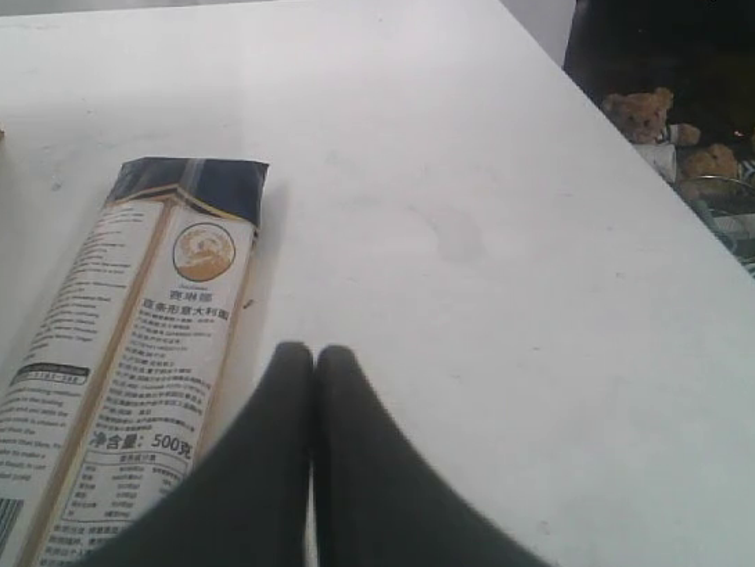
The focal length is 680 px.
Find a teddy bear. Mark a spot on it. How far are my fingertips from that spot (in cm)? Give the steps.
Where the fingertips would meet: pixel (313, 395), depth ≈ 12.0 cm
Teddy bear: pixel (639, 114), depth ≈ 138.2 cm
Ahead = object depth - fingertip depth = 138.2 - 12.0 = 126.2 cm
Right of the fingertips ≈ 64.8 cm
Down from the fingertips ≈ -23.2 cm
Total distance = √(ahead² + right² + down²) = √(126.2² + 64.8² + (-23.2)²) = 143.7 cm
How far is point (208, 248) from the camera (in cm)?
34.2
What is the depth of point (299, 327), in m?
0.329
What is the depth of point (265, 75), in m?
0.550
